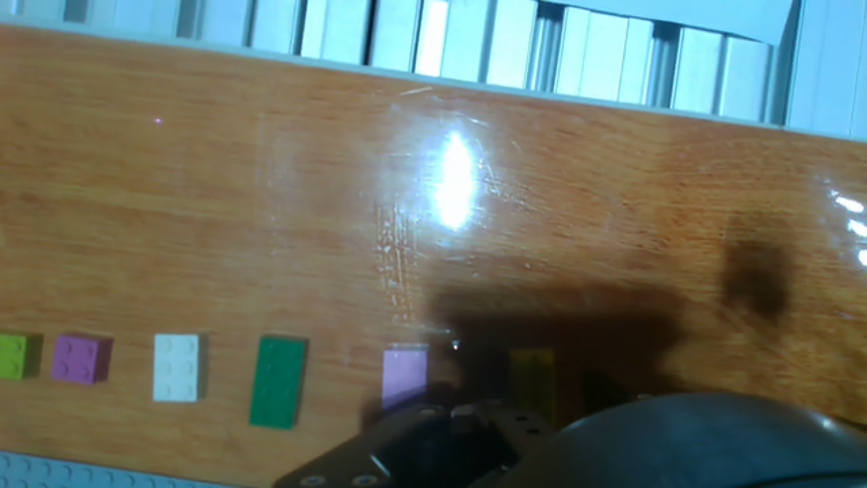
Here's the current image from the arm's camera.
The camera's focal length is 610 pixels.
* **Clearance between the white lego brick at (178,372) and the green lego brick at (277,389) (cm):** 2
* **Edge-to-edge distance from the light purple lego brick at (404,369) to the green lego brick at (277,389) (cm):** 3
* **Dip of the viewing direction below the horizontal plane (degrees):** 88
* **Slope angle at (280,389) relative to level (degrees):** 1
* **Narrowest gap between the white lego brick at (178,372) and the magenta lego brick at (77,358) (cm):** 2
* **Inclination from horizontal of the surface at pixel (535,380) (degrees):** 1
